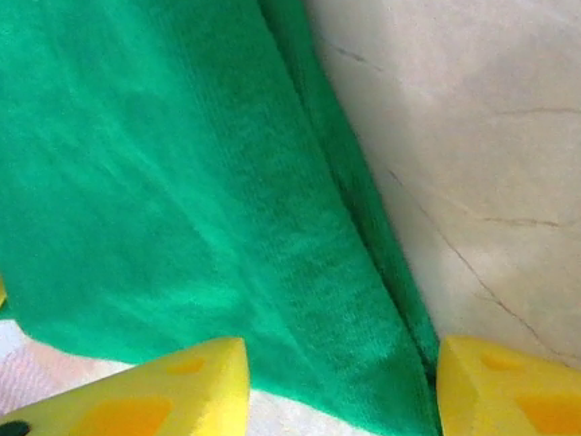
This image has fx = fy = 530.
> In a straight line, how far is the green cloth at [110, 108] from the fingertips in metres?
The distance separating the green cloth at [110, 108] from the fingertips is 0.072 metres.
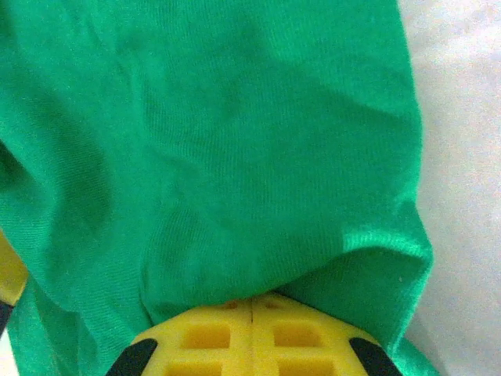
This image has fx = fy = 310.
> In a straight line, how far is the green t-shirt at [220, 141] from the fingertips in metres?
The distance separating the green t-shirt at [220, 141] from the fingertips is 0.050 metres.
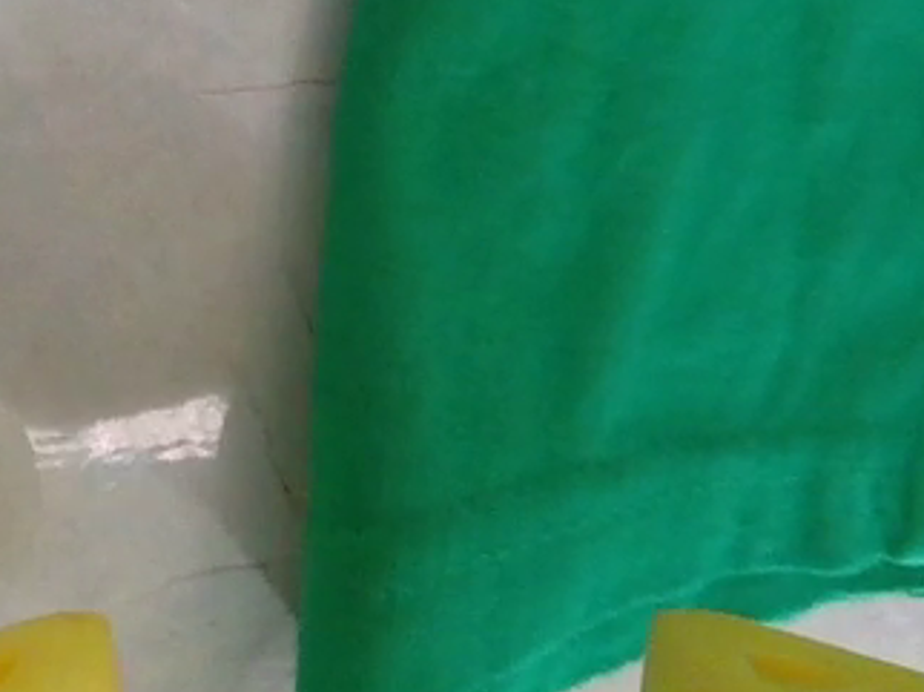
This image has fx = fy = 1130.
> In a straight line, how far is the dark green t-shirt at [790, 70] from the fingertips in metres?
The distance separating the dark green t-shirt at [790, 70] from the fingertips is 0.076 metres.
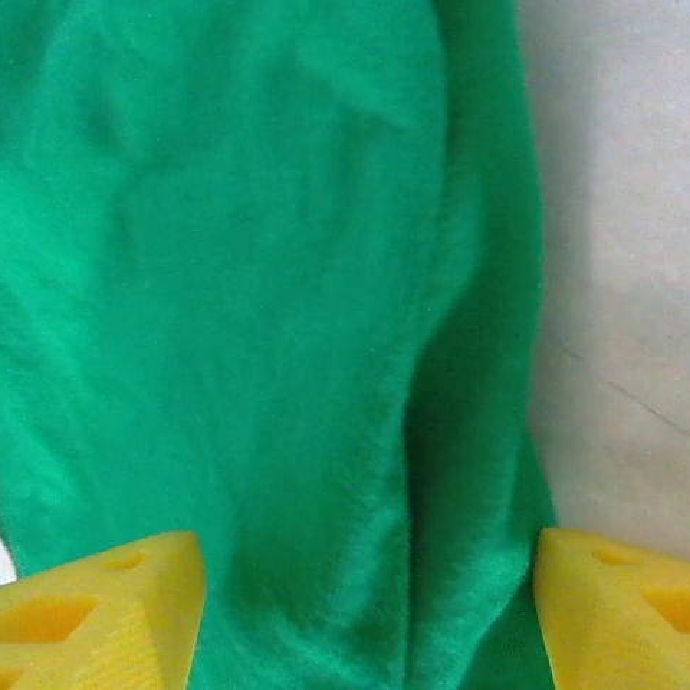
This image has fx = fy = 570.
> In a straight line, how far is the green cloth at [222, 288] from the fingertips in metres?
The distance separating the green cloth at [222, 288] from the fingertips is 0.064 metres.
